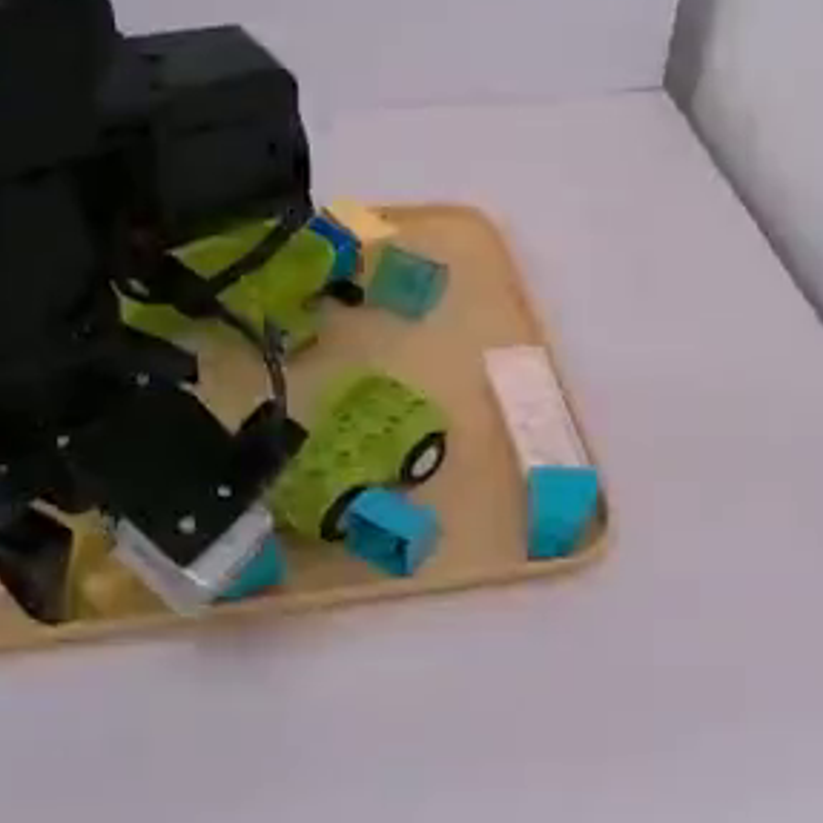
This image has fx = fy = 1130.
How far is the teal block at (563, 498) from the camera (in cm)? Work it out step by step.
Real size ≈ 3.7 cm
Edge pixels: (563, 468), (563, 554)
Apparent size = 554 - 468 = 86 px
Depth = focal length · real size / apparent size = 1130 · 3.7 / 86 = 48.6 cm
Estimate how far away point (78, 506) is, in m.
0.396
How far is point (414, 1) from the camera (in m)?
0.741
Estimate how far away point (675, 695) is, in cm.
45.8
